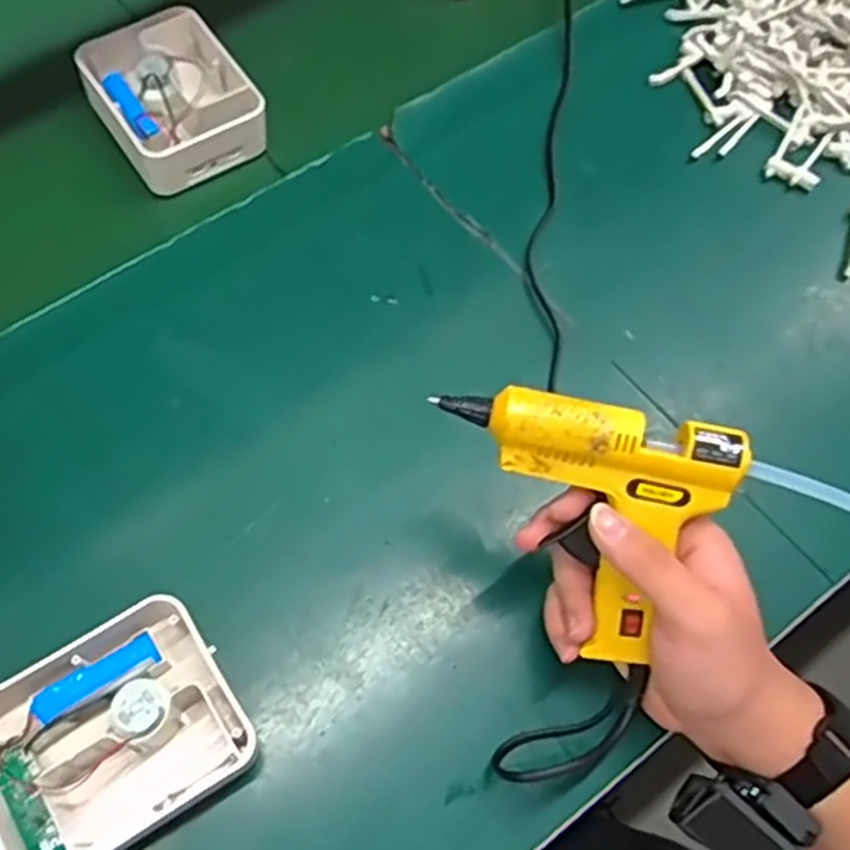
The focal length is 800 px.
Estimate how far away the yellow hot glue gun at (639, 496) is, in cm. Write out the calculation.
Endpoints: (433, 396), (645, 664)
Real span ≈ 16.8 cm
Span in the image = √((645 − 433)² + (664 − 396)²) = 342 px
Distance from the camera = focal length × real span / span in the image = 800 × 16.8 / 342 = 39.3 cm
